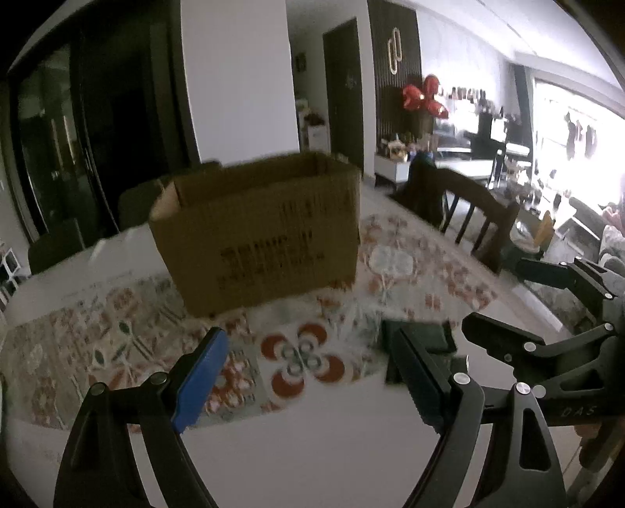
**Any cardboard box in view? Reply YES or NO.**
YES.

**Do you have the patterned tablecloth in sight? Reply YES or NO.**
YES.

**What's the spatial distance between the point at (x=311, y=334) and the point at (x=372, y=94) in centimetres? No need to be exact.**
258

